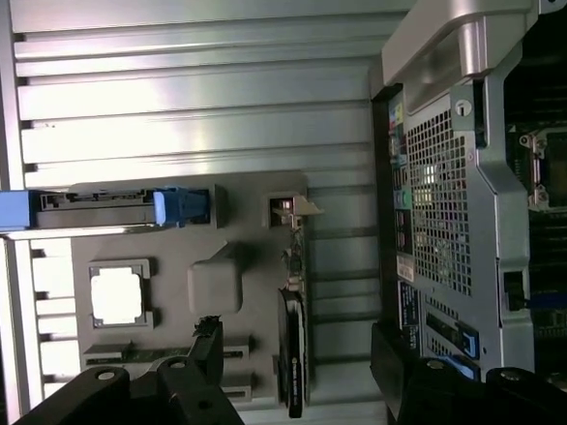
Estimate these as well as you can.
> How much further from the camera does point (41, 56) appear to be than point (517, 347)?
Along the optical axis, point (41, 56) is offset behind point (517, 347) by 6.1 in.
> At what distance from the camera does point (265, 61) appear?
Judging by eye, point (265, 61) is 13.7 in from the camera.
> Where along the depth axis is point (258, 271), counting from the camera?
Point (258, 271) appears at a camera distance of 13.8 in.
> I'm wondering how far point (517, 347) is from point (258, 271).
The segment joining point (258, 271) and point (517, 347) has a length of 8.3 in.
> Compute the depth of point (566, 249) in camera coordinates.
Looking through the camera, point (566, 249) is about 13.5 in away.
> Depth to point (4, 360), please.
From the viewpoint of this photo, point (4, 360) is 13.7 in away.
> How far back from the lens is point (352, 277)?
The picture puts point (352, 277) at a depth of 14.0 in.
